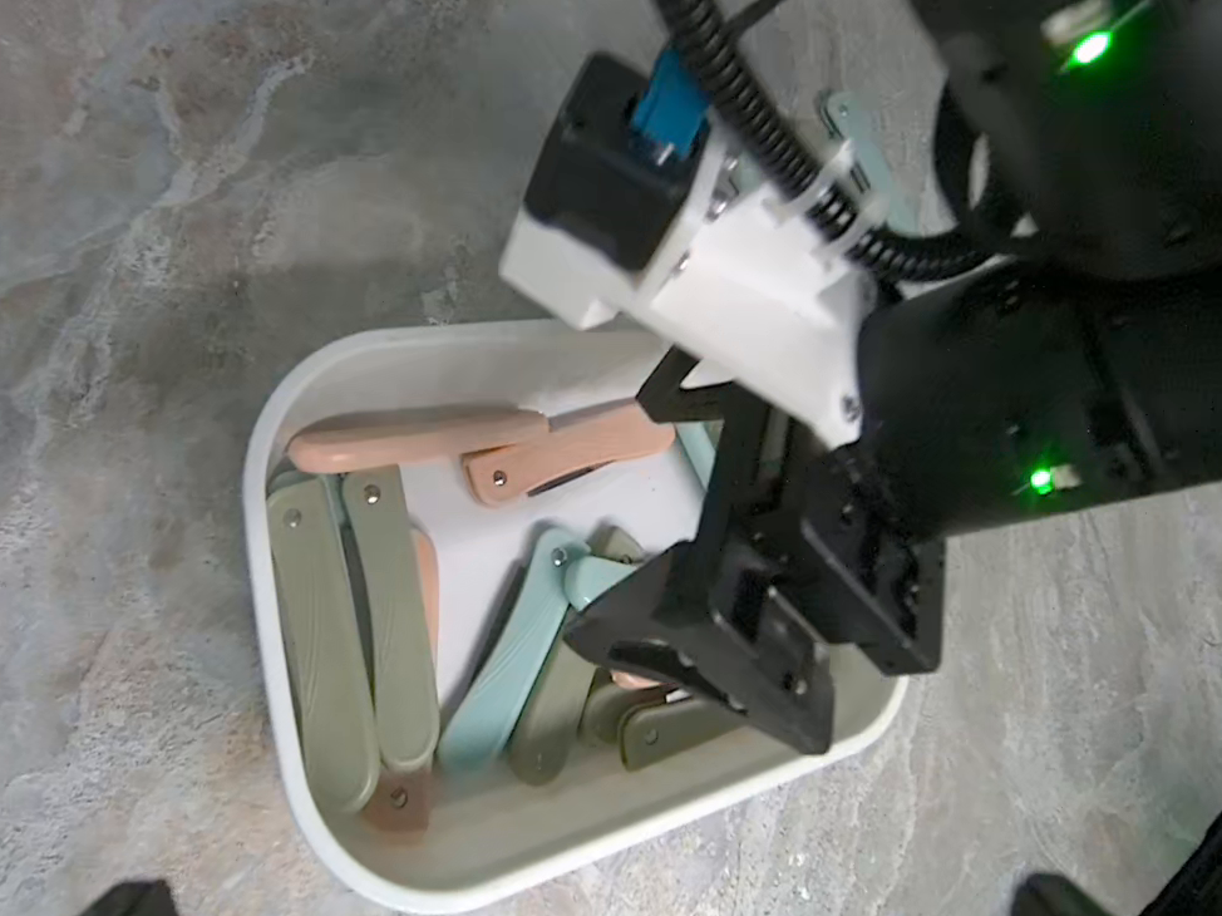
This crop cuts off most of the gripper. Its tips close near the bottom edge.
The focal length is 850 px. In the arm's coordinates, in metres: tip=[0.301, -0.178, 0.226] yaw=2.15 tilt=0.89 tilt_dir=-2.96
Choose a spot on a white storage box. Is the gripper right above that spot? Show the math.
White storage box: pixel (511, 837)
Going straight down, the gripper lands at: (318, 810)
Error right in the image ≈ 0.063 m
Error up in the image ≈ -0.010 m
Image right, in the arm's axes = (cos(yaw), sin(yaw)) = (cos(2.15), sin(2.15)) = (-0.547, 0.837)
Image up, in the arm's axes = (-sin(yaw), cos(yaw)) = (-0.837, -0.547)
Move = error right × image right + error up × image up = 0.063 × (-0.547, 0.837) + (-0.010) × (-0.837, -0.547) = (-0.026, 0.058) m
New position = tip + move = (0.301, -0.178) + (-0.026, 0.058) = (0.275, -0.120) m
Length of the move = √((-0.026)² + 0.058²) = 0.064 m
Lined up (within 0.02 m)? 0.064 ≥ 0.02, so no
